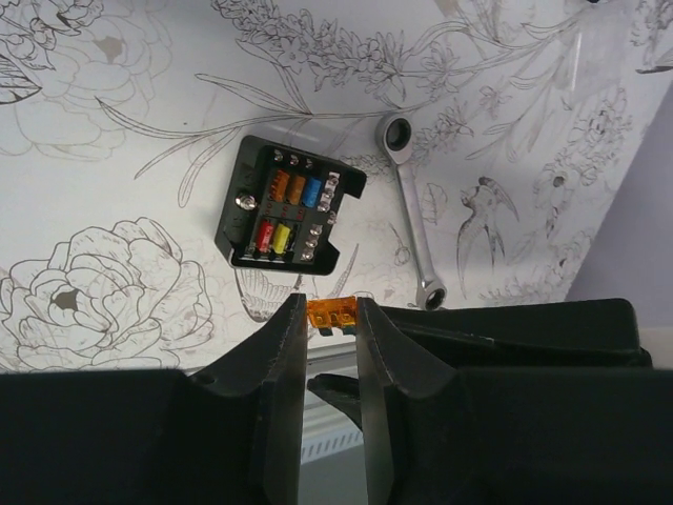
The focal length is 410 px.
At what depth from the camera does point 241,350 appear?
0.092m

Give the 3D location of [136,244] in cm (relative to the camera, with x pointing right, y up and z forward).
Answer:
(-13.2, 0.6, 26.9)

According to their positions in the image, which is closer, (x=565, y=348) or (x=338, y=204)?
(x=565, y=348)

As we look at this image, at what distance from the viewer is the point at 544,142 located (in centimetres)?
45.3

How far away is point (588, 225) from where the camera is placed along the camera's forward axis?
595 mm

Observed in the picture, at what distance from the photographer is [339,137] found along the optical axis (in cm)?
31.4

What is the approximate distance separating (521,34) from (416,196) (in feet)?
0.563

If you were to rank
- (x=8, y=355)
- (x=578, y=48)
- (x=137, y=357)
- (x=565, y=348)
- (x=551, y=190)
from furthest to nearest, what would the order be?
(x=551, y=190) → (x=578, y=48) → (x=137, y=357) → (x=8, y=355) → (x=565, y=348)

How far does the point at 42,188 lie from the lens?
0.228 m

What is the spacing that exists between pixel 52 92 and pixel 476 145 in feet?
1.117

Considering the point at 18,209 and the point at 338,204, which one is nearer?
the point at 18,209

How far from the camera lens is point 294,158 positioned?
277 mm

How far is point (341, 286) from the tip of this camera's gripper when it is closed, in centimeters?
23.5

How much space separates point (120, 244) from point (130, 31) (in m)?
0.125

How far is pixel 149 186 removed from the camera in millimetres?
258

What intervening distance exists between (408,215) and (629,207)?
0.433 metres

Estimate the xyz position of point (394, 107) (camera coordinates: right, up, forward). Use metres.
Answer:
(0.046, 0.117, 0.329)

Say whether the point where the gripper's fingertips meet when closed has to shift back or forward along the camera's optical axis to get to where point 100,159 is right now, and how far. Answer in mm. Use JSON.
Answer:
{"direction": "forward", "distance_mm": 87}

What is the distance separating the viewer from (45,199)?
23.1cm

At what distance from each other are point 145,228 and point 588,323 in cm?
25.2

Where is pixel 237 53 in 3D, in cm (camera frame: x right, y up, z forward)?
(-6.1, 12.3, 25.1)

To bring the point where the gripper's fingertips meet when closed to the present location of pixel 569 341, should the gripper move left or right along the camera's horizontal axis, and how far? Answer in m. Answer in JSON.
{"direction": "right", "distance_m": 0.098}

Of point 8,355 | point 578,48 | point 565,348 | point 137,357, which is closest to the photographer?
point 565,348

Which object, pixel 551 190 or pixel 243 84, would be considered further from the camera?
pixel 551 190

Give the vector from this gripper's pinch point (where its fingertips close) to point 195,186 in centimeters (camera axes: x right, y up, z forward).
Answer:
(-8.8, 6.3, 12.3)

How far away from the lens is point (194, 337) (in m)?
0.323

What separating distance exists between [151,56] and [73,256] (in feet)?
0.422
